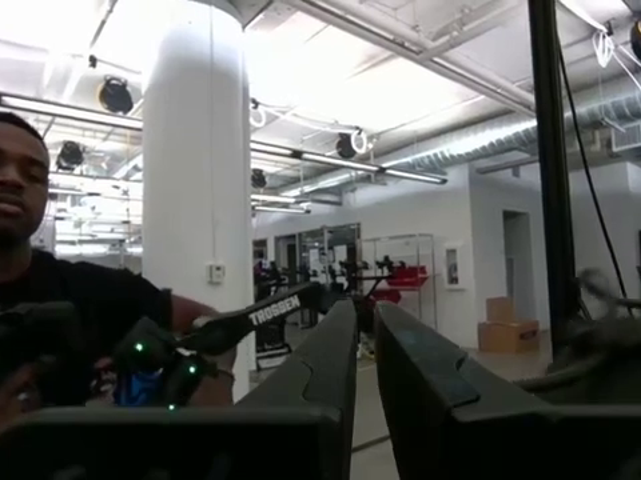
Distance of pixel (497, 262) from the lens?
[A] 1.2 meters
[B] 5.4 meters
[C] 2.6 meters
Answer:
[B]
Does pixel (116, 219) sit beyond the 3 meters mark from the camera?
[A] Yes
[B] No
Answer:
[A]
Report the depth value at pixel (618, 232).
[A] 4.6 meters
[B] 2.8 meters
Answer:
[A]
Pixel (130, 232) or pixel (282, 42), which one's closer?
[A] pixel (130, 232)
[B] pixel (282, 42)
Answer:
[B]
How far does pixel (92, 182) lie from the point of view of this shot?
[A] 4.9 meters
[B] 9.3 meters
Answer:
[A]
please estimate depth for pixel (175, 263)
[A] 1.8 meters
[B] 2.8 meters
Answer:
[B]
